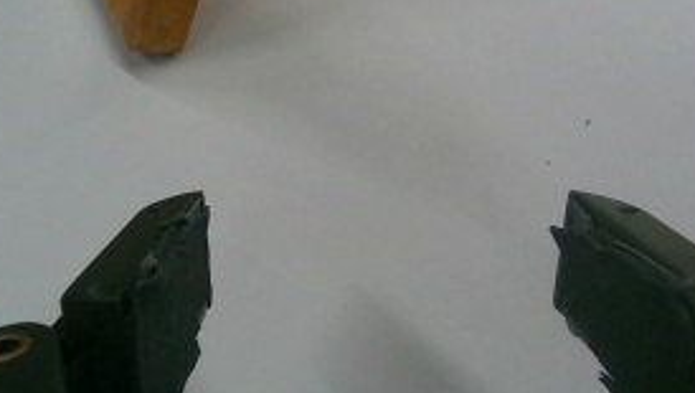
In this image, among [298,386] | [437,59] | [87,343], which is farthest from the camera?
[437,59]

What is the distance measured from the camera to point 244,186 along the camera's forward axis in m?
0.169

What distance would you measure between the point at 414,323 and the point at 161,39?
12.8 cm

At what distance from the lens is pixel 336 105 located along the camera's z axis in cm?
19.0

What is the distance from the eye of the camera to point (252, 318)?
0.472ft

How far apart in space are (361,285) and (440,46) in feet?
0.343

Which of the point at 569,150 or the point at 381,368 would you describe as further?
the point at 569,150

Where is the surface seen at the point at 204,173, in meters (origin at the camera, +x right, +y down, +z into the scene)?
(-0.045, -0.007, 0.171)

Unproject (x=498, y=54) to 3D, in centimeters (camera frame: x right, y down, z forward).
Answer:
(5.7, -5.3, 20.8)

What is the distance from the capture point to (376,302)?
0.148 metres

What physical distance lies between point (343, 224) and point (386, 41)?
0.276 feet

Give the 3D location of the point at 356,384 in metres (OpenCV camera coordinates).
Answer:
(0.002, 0.046, 0.135)

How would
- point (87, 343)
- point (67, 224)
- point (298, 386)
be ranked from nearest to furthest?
point (87, 343) < point (298, 386) < point (67, 224)

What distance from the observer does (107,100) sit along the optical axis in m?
0.188

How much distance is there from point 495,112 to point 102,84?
5.42 inches

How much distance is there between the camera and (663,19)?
8.88 inches

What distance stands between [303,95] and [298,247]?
61mm

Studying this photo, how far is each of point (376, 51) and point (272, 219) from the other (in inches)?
3.24

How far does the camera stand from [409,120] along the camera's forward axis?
18.7 cm

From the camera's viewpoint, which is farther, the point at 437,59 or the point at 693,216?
the point at 437,59

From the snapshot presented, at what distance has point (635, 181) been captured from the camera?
0.575ft

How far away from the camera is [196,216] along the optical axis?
0.091m
